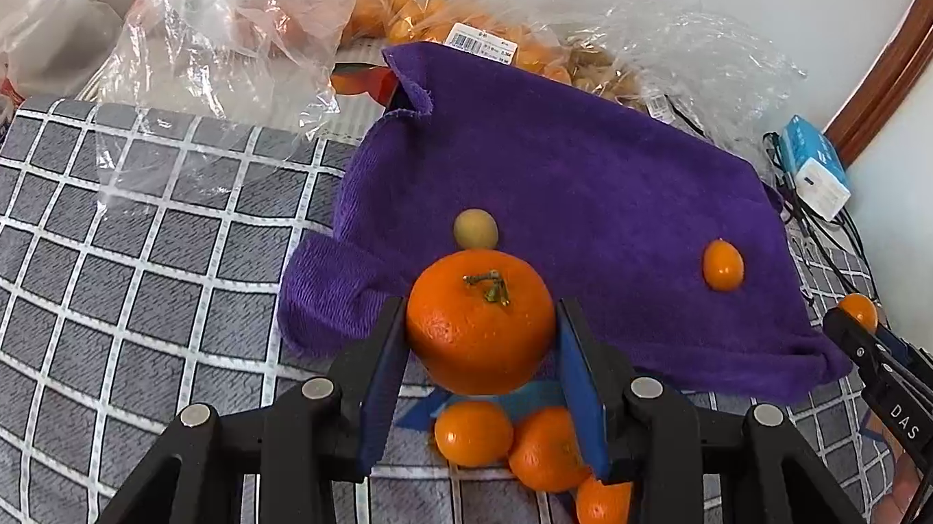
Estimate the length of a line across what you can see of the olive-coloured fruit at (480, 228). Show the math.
Physical size ≈ 2.3 cm
Edge pixels: (452, 230), (497, 228)
Apparent size = √((497 - 452)² + (230 - 228)²) = 45 px
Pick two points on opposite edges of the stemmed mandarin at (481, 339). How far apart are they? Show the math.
Physical size ≈ 4.0 cm
Edge pixels: (481, 248), (481, 394)
Apparent size = 394 - 248 = 146 px
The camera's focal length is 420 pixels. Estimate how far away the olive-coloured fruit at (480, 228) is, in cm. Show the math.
Depth = focal length · physical size / apparent size = 420 · 2.3 / 45 = 21.5 cm
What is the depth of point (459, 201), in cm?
25.0
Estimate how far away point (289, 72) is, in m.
0.233
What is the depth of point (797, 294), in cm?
25.7
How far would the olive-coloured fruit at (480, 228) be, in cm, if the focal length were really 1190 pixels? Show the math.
Depth = focal length · physical size / apparent size = 1190 · 2.3 / 45 = 60.8 cm
